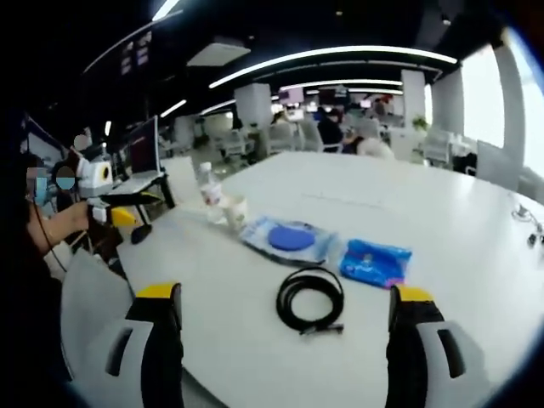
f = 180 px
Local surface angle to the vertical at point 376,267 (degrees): 79
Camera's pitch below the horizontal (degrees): 28
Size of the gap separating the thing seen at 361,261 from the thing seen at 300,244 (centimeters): 2.6
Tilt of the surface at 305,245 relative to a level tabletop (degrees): 1
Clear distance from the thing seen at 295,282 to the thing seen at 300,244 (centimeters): 1.0
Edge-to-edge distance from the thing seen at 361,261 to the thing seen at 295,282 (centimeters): 1.9
